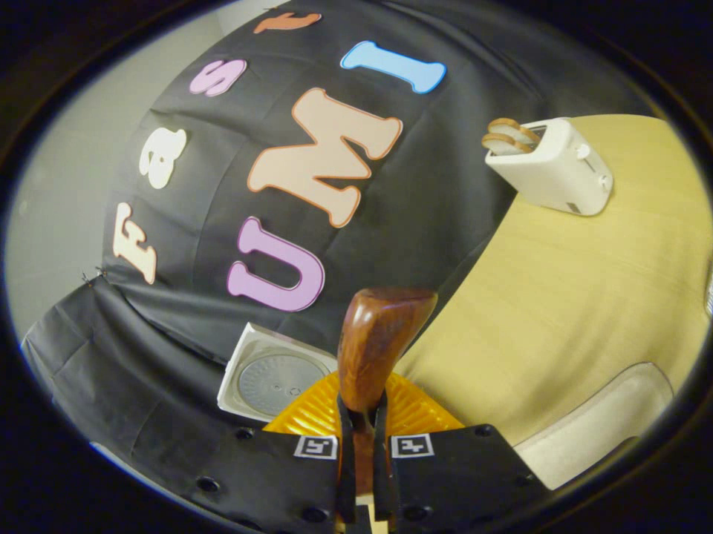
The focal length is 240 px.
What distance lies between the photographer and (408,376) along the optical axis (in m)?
0.564

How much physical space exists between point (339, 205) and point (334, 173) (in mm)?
95

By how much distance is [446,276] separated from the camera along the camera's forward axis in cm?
66.5

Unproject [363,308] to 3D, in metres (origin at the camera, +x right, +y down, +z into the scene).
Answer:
(0.002, 0.016, 0.078)

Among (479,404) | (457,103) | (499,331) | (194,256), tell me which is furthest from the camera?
(194,256)

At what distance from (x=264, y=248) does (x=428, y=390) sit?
1.963 feet

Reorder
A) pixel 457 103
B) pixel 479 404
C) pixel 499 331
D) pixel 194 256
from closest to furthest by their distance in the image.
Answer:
pixel 479 404
pixel 499 331
pixel 457 103
pixel 194 256

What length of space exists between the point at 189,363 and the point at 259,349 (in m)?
0.544

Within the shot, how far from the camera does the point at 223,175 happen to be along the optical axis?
0.548 m

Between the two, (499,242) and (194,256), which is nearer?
(499,242)

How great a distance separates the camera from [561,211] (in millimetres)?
348

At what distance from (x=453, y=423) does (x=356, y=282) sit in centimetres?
60.1

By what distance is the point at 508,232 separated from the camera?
501mm

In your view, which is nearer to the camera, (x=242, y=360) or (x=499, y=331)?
(x=242, y=360)

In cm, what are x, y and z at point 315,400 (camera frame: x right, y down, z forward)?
(-2.0, 7.2, 9.5)

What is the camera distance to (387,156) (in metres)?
0.546

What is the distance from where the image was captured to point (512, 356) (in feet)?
1.069

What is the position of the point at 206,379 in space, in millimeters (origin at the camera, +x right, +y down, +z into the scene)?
(-511, 426, 599)

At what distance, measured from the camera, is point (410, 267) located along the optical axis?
65.7cm

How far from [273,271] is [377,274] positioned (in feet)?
0.997

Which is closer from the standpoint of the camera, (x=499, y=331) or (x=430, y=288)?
(x=499, y=331)

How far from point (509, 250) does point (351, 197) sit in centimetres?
41.6

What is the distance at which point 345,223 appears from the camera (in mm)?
607
